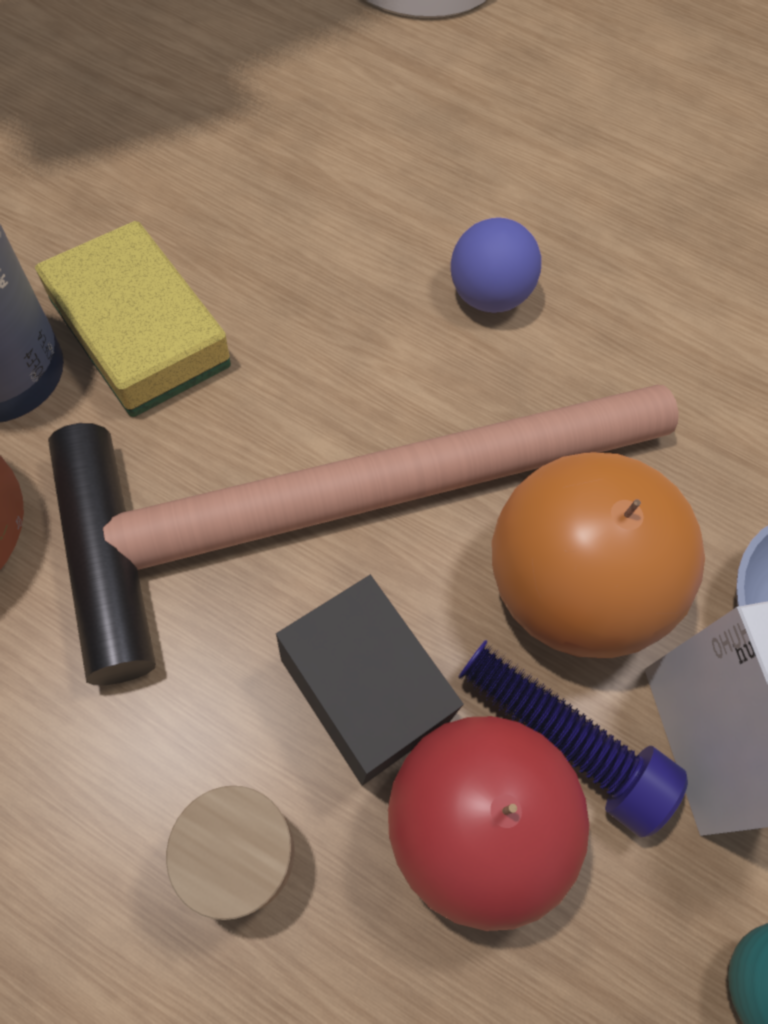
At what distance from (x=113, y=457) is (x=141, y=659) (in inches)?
3.77

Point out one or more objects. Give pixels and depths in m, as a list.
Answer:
- cylinder (229, 853): 0.263 m
- sponge (135, 317): 0.366 m

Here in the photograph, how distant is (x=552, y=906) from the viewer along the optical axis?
25.6 cm

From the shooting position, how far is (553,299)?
1.387 ft

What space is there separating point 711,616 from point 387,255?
0.248 metres

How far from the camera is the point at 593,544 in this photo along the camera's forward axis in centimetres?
28.0

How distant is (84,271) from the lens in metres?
0.376

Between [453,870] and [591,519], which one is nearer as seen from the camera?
[453,870]

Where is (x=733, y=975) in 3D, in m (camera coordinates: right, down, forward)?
(0.121, 0.161, 0.273)

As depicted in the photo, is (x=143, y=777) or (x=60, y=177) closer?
(x=143, y=777)

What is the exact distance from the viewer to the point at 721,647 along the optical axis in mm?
275

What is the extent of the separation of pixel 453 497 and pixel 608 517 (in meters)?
0.098

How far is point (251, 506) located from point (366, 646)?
0.267ft

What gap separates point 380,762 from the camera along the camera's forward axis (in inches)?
10.85

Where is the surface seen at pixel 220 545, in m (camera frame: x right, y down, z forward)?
(-0.070, 0.014, 0.335)

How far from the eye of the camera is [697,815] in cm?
31.0

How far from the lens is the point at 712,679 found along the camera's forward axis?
11.17 inches

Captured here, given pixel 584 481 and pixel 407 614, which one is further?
pixel 407 614
